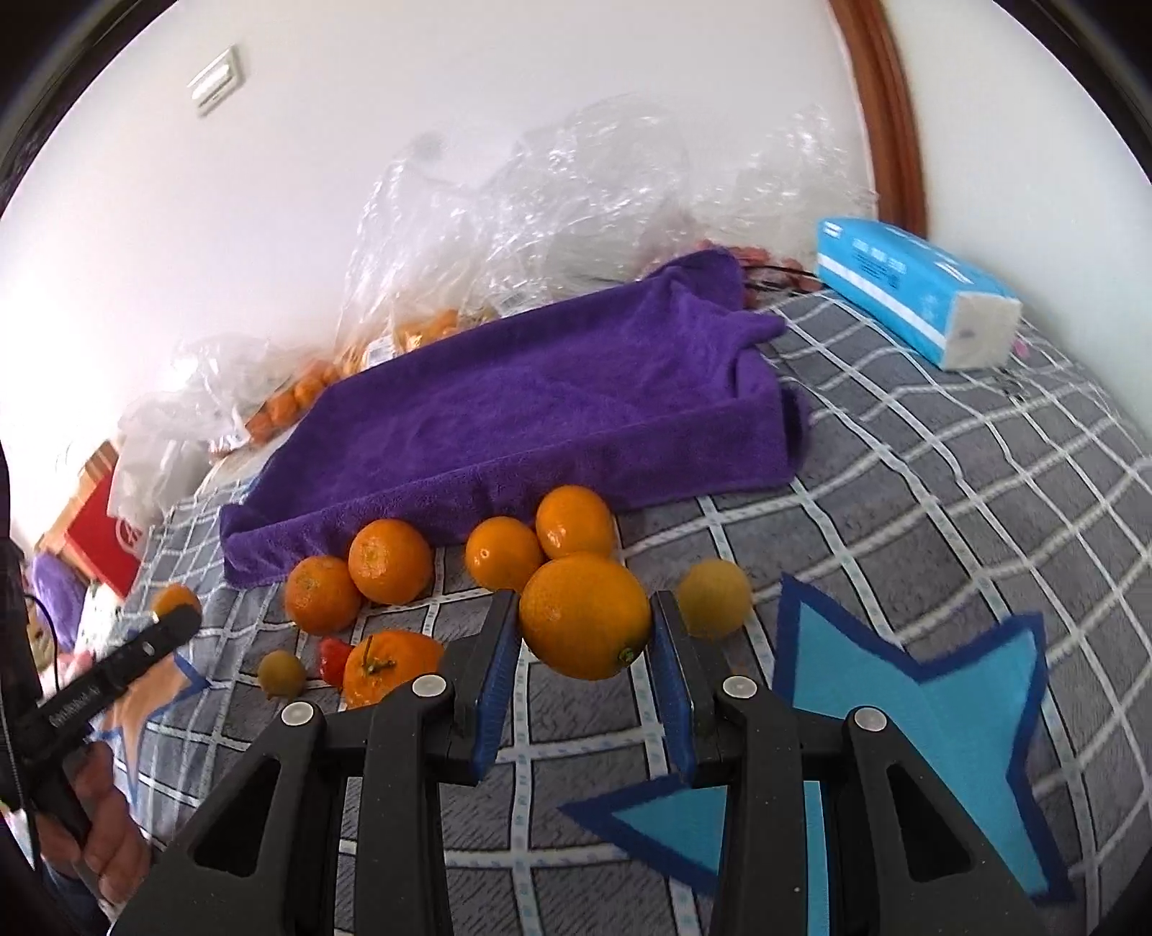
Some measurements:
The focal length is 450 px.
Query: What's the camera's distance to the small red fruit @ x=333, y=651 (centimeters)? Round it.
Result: around 15cm
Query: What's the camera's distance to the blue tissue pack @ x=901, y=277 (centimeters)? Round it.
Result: around 20cm
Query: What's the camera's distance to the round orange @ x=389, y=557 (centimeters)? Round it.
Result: around 18cm
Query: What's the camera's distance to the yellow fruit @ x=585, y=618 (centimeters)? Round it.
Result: around 10cm
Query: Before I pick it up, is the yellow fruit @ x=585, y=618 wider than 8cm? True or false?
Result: false
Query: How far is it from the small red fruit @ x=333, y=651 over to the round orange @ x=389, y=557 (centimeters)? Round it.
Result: around 5cm
